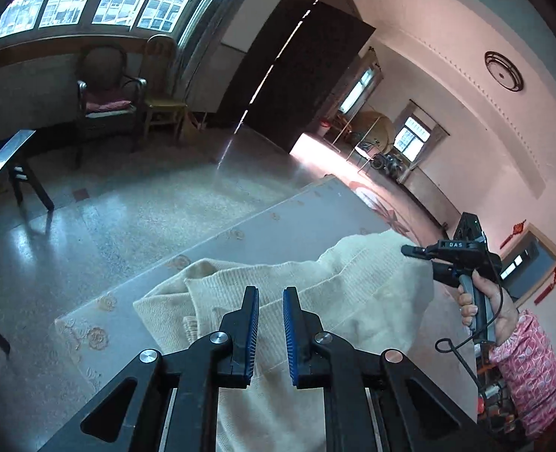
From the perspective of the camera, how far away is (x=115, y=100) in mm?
1303

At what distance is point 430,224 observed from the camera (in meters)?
5.559

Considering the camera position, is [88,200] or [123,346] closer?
[123,346]

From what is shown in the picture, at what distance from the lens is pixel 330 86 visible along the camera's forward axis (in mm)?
2958

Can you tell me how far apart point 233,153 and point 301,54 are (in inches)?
76.97

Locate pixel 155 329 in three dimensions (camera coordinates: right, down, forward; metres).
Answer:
(-0.126, 0.107, 0.202)

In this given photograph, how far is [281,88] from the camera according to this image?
3.217m

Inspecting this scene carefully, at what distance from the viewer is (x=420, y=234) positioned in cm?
426.4

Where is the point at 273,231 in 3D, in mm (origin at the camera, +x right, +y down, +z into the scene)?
(-8, 10, 463)

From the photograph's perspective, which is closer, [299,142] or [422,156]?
[299,142]

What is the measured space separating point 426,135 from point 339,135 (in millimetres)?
2551

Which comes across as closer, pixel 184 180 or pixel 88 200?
pixel 88 200

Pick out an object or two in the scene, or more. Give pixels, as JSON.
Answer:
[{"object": "sweater", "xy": [307, 294]}]

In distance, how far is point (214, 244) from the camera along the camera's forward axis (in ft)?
1.209

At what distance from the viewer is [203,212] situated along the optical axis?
1671mm

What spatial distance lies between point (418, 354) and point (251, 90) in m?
3.742

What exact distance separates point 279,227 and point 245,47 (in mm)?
2946

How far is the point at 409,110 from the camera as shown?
504.2 centimetres
